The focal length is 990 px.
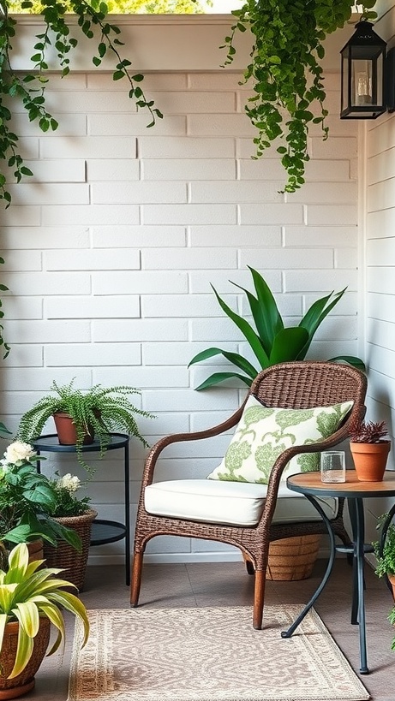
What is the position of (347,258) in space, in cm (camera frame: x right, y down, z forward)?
(71, -43, 466)

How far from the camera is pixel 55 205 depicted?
4.54 meters

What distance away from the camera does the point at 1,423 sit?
14.5 ft

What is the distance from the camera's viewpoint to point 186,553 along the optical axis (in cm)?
462

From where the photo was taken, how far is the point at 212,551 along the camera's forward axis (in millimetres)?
4620

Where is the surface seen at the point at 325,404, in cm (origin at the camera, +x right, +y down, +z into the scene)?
(54, 23, 417)

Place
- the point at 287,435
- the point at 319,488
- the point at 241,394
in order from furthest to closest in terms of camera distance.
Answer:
1. the point at 241,394
2. the point at 287,435
3. the point at 319,488

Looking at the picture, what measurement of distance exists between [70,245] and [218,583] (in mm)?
1666

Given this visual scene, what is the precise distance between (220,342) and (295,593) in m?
1.23

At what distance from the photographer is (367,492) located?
312 cm

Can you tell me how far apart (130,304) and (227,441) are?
30.9 inches

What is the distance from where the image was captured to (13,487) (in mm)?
3323

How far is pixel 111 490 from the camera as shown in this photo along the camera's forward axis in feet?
15.1

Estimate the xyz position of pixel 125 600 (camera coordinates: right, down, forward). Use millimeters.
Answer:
(-289, 1006, 3967)

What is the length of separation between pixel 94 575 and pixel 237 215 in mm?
1769

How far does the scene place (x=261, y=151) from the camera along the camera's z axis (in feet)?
14.9

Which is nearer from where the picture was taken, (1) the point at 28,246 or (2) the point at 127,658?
(2) the point at 127,658

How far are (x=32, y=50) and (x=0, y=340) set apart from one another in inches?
51.5

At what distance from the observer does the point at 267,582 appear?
4.21 m

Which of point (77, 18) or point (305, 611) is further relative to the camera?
point (77, 18)

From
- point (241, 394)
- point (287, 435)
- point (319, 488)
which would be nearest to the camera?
point (319, 488)

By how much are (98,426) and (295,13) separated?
1873 mm
